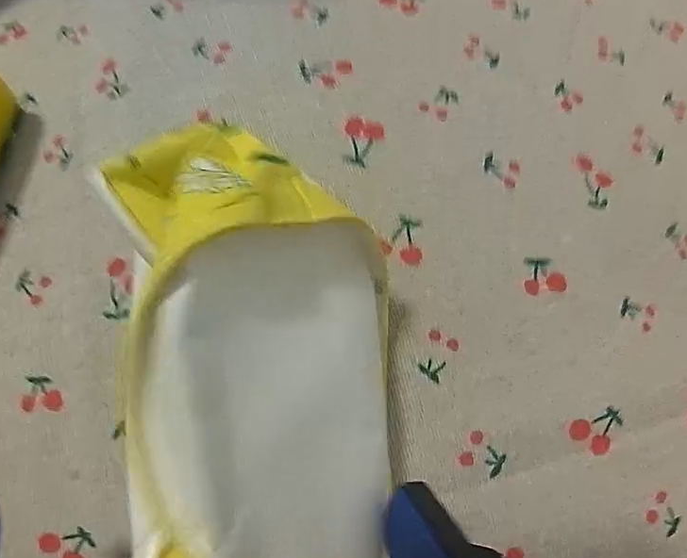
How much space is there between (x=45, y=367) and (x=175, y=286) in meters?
0.090

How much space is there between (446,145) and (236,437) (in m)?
0.121

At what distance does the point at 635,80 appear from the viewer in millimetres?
192

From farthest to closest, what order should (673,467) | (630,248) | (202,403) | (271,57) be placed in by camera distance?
(271,57), (630,248), (673,467), (202,403)

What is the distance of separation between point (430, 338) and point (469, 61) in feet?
0.326

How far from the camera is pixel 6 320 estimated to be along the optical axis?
15.8 cm

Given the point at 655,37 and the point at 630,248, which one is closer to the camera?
the point at 630,248

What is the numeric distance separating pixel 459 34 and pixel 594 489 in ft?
0.504

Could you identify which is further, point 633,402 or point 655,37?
point 655,37

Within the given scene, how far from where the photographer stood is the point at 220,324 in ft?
0.313

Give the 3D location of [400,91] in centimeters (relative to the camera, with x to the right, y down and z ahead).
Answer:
(2.1, -6.1, 18.6)

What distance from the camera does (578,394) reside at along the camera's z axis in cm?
15.4

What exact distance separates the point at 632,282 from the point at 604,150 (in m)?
0.045

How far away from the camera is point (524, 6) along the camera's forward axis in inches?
7.95

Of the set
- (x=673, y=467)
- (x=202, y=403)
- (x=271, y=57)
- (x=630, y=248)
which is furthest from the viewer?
(x=271, y=57)

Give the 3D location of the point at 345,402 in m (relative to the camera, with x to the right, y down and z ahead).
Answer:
(0.001, 0.024, 0.111)

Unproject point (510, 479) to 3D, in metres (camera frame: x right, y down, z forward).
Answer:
(0.047, 0.051, 0.146)

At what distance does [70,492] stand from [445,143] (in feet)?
0.504

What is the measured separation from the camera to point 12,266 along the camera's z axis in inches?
6.47

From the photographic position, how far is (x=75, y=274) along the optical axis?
0.536 ft

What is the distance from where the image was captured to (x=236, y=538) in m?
0.091

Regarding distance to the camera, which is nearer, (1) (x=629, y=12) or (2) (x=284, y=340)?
(2) (x=284, y=340)

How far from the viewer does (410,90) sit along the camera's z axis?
18.6 cm
